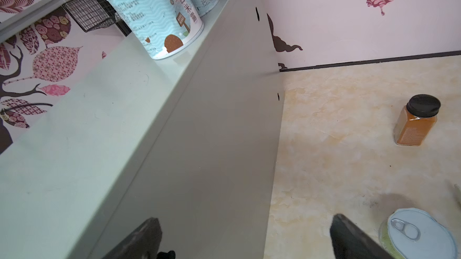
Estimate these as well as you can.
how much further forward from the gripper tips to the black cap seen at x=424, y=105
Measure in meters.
0.231
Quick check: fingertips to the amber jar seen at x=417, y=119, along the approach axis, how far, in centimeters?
22.7
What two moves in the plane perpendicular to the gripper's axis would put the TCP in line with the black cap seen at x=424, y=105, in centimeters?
32.5 to the right; 2.7 down
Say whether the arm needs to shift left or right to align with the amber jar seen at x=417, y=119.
right
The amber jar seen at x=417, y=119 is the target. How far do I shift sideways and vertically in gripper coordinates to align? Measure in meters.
0.320 to the right; 0.052 down
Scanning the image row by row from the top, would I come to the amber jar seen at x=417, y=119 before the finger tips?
yes
